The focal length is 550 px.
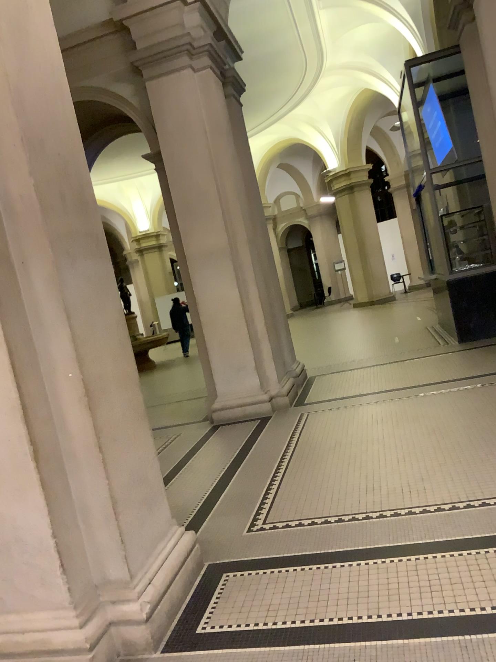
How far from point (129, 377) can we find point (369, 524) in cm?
153

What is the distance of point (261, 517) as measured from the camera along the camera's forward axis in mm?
3420

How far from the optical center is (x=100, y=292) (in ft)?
8.91

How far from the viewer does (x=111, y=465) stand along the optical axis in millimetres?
2475

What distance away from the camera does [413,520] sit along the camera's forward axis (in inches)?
117

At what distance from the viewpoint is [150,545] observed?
2.53m

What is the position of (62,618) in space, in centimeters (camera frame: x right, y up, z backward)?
(-77, -123, -230)

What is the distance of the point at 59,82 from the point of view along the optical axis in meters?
2.67

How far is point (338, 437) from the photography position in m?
4.73

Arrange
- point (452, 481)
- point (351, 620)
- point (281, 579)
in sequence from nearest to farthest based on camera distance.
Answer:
point (351, 620) < point (281, 579) < point (452, 481)

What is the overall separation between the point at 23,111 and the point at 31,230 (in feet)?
1.77

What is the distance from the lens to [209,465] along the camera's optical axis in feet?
15.5

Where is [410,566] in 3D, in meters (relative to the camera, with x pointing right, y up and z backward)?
(0.75, -1.11, -2.53)

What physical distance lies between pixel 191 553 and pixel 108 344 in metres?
1.22

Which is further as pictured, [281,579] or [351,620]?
[281,579]

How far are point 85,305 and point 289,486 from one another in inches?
81.9

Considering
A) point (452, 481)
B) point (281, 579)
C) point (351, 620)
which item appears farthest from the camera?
point (452, 481)

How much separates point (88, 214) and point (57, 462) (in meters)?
1.17

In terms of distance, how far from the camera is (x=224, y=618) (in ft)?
7.99

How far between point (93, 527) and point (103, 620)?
0.37 metres

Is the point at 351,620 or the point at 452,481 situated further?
the point at 452,481

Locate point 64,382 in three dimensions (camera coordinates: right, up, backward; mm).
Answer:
(-780, -252, -2359)
